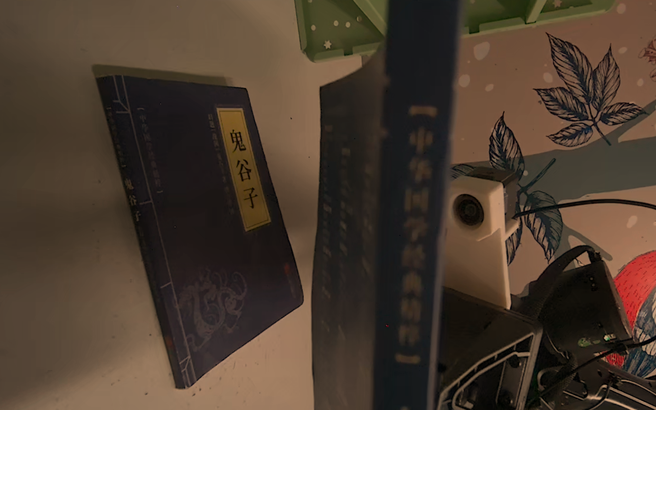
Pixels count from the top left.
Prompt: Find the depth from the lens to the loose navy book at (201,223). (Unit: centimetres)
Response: 29.5 centimeters

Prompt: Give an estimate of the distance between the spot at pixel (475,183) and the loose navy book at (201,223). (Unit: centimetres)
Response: 18.9 centimeters

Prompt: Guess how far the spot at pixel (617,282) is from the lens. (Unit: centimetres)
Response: 67.0 centimeters

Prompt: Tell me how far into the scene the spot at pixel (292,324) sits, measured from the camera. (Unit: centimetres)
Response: 42.9 centimeters

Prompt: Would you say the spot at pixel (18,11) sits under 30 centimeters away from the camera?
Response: yes

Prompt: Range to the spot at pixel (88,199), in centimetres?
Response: 23.3 centimeters

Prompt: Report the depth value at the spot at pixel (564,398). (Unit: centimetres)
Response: 31.4 centimeters

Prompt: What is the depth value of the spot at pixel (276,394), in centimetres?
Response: 38.9 centimeters

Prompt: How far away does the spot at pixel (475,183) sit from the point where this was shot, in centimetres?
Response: 22.9 centimeters

